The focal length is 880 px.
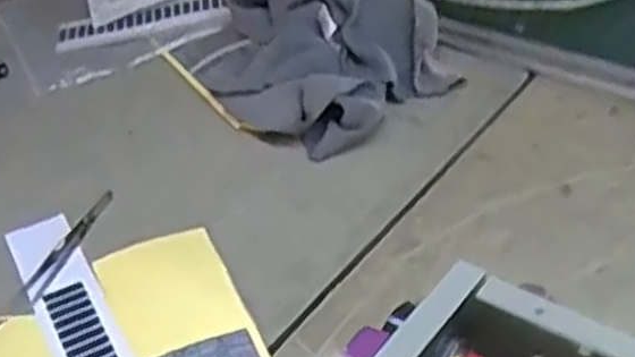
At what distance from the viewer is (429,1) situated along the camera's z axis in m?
0.847

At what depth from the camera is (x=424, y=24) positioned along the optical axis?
0.824m

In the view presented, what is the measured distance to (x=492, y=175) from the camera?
0.690 m

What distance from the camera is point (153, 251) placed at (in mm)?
640

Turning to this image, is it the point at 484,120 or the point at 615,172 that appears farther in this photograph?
the point at 484,120

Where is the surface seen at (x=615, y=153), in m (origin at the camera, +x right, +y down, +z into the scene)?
(0.240, -0.020, 0.702)

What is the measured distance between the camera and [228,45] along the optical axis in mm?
857

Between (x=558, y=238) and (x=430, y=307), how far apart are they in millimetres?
275

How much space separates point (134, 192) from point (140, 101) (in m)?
0.122

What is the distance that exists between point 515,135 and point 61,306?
0.380 meters

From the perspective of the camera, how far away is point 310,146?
2.388 feet

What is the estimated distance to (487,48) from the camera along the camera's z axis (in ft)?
2.741

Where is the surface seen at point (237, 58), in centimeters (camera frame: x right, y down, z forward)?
(-7.6, -11.5, 84.0)

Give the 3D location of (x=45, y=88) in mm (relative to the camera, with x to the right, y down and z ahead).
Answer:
(-256, -85, 836)

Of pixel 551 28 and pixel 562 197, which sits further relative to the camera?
pixel 551 28

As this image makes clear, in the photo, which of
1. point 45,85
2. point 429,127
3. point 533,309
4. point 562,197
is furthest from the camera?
point 45,85

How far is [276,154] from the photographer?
0.727 m

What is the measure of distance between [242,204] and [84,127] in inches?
7.29

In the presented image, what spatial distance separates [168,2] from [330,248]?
40.8cm

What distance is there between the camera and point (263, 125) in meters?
0.748

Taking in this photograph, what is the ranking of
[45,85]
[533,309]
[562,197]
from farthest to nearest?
[45,85] → [562,197] → [533,309]

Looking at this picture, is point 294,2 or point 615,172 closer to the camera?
point 615,172

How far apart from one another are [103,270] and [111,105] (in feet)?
0.719
